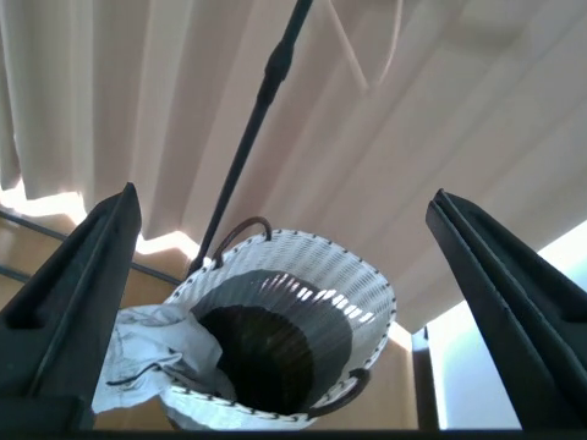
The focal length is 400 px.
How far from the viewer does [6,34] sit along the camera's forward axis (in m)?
0.757

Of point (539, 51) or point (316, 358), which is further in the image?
point (316, 358)

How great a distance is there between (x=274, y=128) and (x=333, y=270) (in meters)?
0.352

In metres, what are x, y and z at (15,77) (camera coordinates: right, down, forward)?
(-0.614, -0.316, 0.825)

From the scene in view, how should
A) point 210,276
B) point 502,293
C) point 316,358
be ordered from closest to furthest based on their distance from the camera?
point 502,293
point 210,276
point 316,358

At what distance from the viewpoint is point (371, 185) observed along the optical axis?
3.388 ft

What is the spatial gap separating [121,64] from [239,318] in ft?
2.171

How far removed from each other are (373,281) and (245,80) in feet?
1.680

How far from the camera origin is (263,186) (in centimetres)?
104.5

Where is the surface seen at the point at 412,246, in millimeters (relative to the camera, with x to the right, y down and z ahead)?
(346, 77, 1196)

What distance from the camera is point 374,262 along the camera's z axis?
4.105 ft

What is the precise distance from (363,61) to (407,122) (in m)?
0.180

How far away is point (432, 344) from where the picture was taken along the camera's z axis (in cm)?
130.1

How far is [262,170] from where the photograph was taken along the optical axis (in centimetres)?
100.5

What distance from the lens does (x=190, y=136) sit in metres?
0.938

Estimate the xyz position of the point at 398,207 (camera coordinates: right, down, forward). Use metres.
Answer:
(0.276, -0.034, 1.088)

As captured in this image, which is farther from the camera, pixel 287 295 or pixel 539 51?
pixel 287 295

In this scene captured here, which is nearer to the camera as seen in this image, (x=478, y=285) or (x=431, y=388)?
(x=478, y=285)

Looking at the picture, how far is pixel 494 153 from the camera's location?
950 mm

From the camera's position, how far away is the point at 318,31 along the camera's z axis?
0.748m

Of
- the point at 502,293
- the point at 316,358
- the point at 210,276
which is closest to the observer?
the point at 502,293

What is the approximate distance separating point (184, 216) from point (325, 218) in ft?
1.347

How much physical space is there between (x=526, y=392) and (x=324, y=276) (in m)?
0.819
